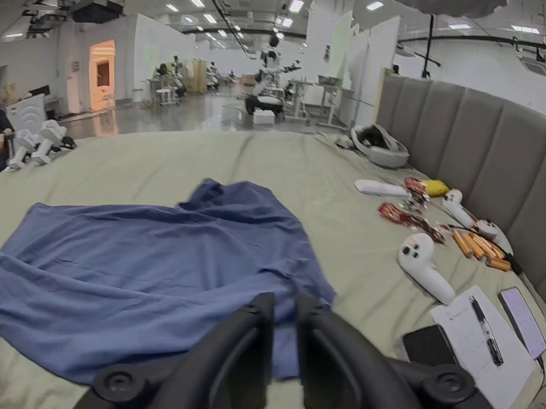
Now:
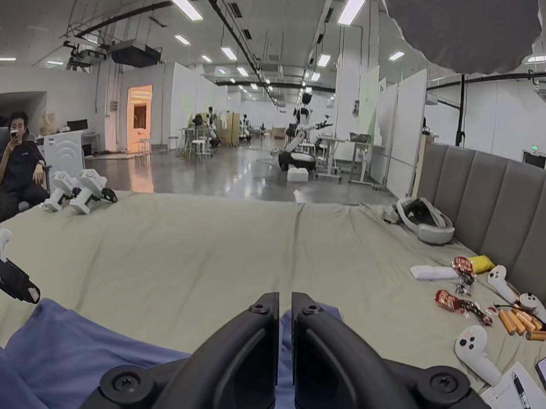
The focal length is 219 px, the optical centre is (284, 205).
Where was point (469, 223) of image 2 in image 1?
[424, 151]
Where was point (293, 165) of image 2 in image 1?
[259, 108]
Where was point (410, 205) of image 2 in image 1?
[364, 132]
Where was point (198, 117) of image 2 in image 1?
[163, 66]
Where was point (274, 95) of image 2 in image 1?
[243, 41]
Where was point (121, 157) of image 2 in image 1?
[86, 116]
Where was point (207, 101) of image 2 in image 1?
[173, 51]
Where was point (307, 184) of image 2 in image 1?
[273, 126]
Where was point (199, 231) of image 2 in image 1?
[148, 158]
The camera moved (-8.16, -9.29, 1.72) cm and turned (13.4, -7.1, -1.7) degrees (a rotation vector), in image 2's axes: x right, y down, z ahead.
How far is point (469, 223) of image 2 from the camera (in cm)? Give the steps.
Match in image 1: (424, 151)
Lens distortion: too large to triangulate
Estimated depth ≈ 60.2 cm
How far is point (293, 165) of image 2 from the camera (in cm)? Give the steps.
Match in image 1: (259, 108)
Lens distortion: too large to triangulate
Estimated depth ≈ 402.8 cm
